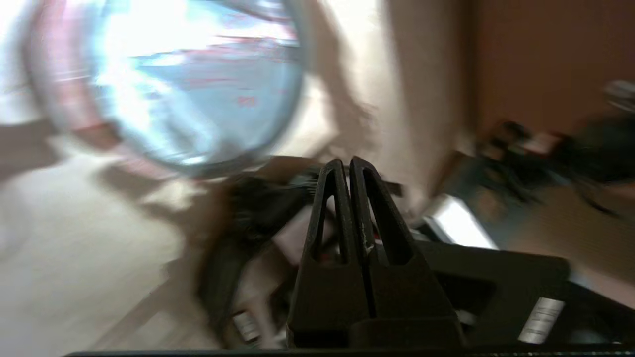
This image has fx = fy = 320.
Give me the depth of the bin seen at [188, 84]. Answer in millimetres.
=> 411 millimetres or so.
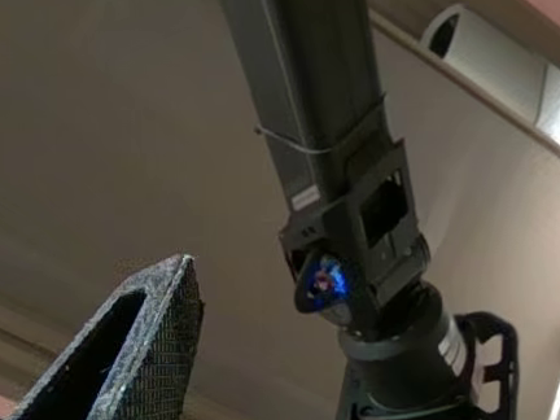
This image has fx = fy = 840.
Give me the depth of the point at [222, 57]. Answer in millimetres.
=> 1160 millimetres or so.
